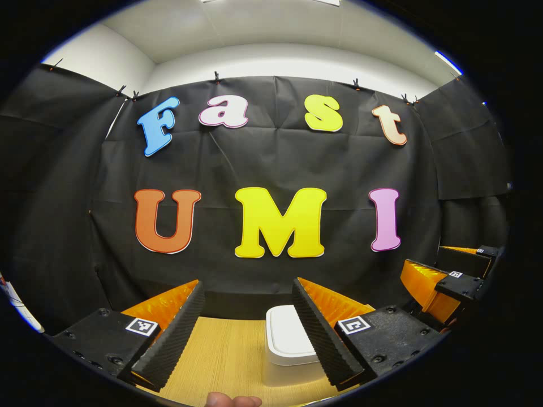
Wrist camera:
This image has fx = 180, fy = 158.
What's nearer the camera in this picture, the point at (331, 304) or the point at (125, 104)?
=> The point at (331, 304)
Could you estimate how far the point at (321, 330) is from the camera?
=> 2.7 inches
Camera distance of the point at (155, 156)?
=> 24.1 inches
Do you think the point at (235, 124) or the point at (126, 203) is closer to the camera?
=> The point at (126, 203)
